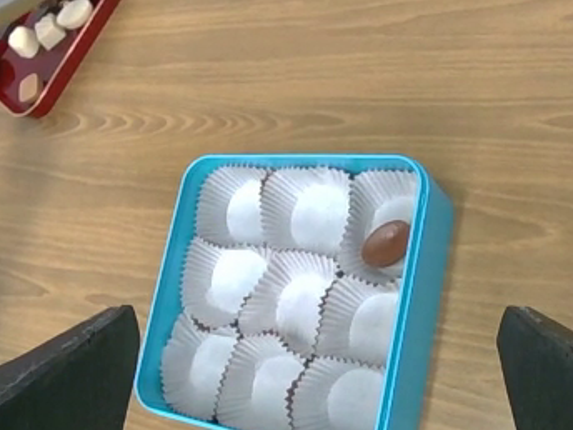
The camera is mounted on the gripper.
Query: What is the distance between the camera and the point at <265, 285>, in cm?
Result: Approx. 45.1 centimeters
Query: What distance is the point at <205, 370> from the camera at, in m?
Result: Approx. 0.461 meters
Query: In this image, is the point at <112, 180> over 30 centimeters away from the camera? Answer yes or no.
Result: Yes
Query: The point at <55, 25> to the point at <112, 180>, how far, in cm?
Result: Approx. 20.0 centimeters
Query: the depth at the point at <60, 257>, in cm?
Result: Approx. 60.9 centimeters
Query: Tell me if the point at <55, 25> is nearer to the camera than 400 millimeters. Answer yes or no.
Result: No
